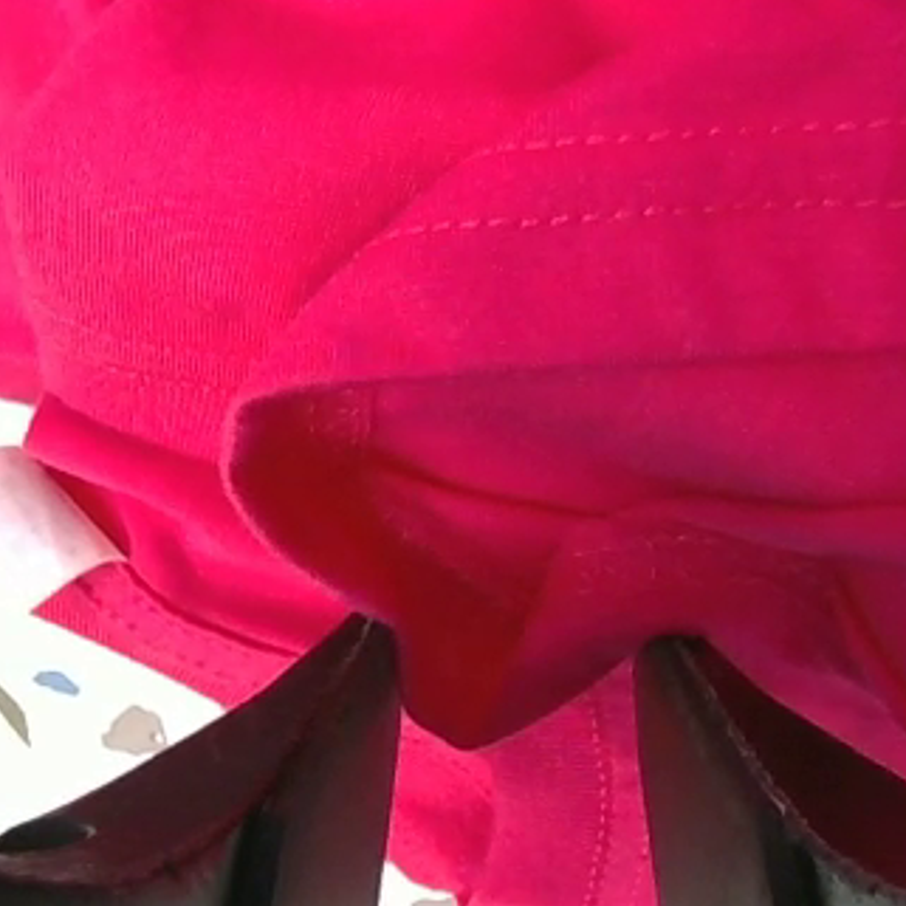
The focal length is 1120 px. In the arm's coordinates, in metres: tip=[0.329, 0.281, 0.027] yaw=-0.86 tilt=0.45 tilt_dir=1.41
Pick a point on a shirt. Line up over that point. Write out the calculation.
Shirt: pixel (670, 139)
Going straight down, the gripper lands at: (514, 628)
Offset right in the picture ≈ 0.020 m
Offset up in the picture ≈ 0.069 m
Picture right, in the arm's axes = (cos(yaw), sin(yaw)) = (cos(-0.86), sin(-0.86)) = (0.652, -0.758)
Picture up, in the arm's axes = (-sin(yaw), cos(yaw)) = (0.758, 0.652)
Move = offset right × picture right + offset up × picture up = 0.020 × (0.652, -0.758) + 0.069 × (0.758, 0.652) = (0.065, 0.030) m
New position = tip + move = (0.329, 0.281) + (0.065, 0.030) = (0.394, 0.311) m
Length of the move = √(0.065² + 0.030²) = 0.072 m
Lined up already (within 0.02 m)? 0.072 ≥ 0.02, so no
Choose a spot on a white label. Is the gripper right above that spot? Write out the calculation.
White label: pixel (38, 517)
Going straight down, the gripper lands at: (514, 628)
Offset right in the picture ≈ -0.067 m
Offset up in the picture ≈ 0.011 m
Picture right, in the arm's axes = (cos(yaw), sin(yaw)) = (cos(-0.86), sin(-0.86)) = (0.652, -0.758)
Picture up, in the arm's axes = (-sin(yaw), cos(yaw)) = (0.758, 0.652)
Move = offset right × picture right + offset up × picture up = -0.067 × (0.652, -0.758) + 0.011 × (0.758, 0.652) = (-0.035, 0.058) m
New position = tip + move = (0.329, 0.281) + (-0.035, 0.058) = (0.294, 0.339) m
Length of the move = √((-0.035)² + 0.058²) = 0.068 m
Lined up (within 0.02 m)? 0.068 ≥ 0.02, so no
